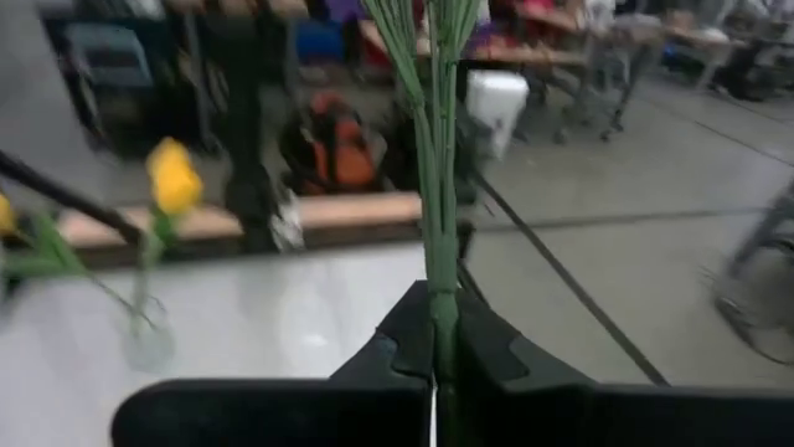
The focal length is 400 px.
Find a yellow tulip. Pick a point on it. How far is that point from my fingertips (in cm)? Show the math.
Where the fingertips would meet: at (438, 293), depth ~ 10.9 cm
Yellow tulip: at (178, 181), depth ~ 39.9 cm
Ahead = object depth - fingertip depth = 39.9 - 10.9 = 29.0 cm
Right of the fingertips ~ -23.3 cm
Down from the fingertips ~ -6.2 cm
Straight-line distance = sqrt(ahead**2 + right**2 + down**2) = sqrt(29.0**2 + (-23.3)**2 + (-6.2)**2) = 37.7 cm
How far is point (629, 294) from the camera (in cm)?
213.1
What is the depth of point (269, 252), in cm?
76.9
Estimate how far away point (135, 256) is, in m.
0.71
